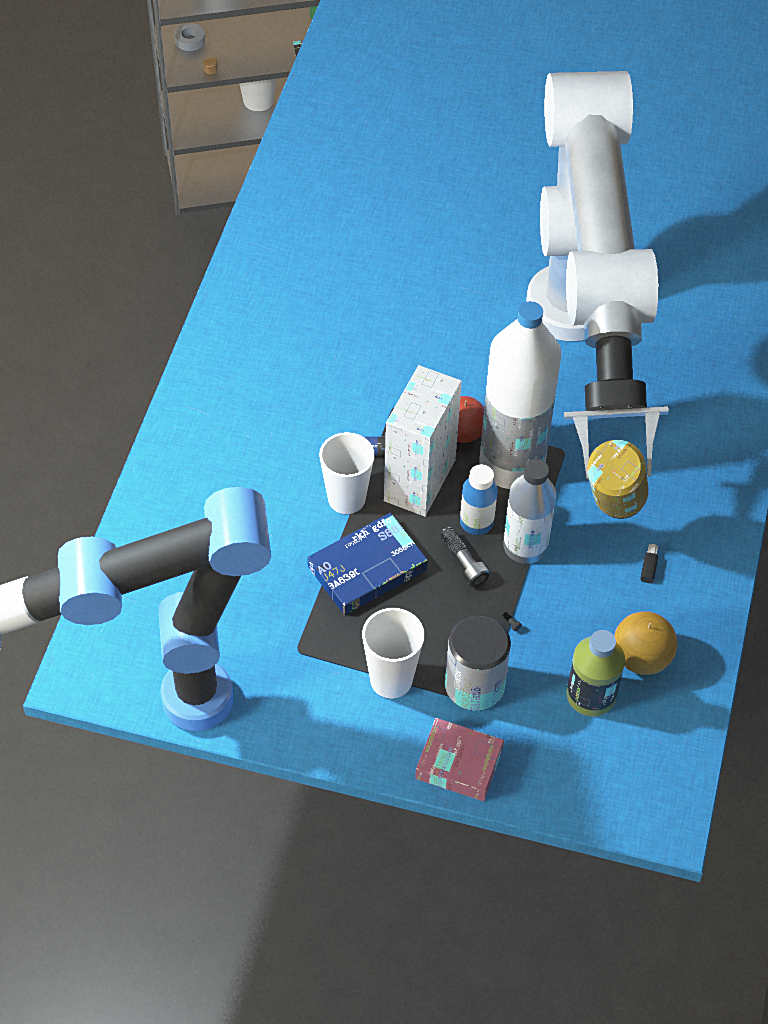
Please report the distance between the lens and the plug @ <649, 564>. [m]
~2.45 metres.
Find the depth of the bolt @ <465, 558>. [m]
~2.43 metres.
Are the camera and the cup @ <346, 470> separated by more than 4 metres?
No.
What is the Euclidean distance between the point at <454, 537> and the bolt @ <465, 558>? [m]
~0.04 metres.
Camera distance of the point at <454, 537>? [m]
~2.45 metres.
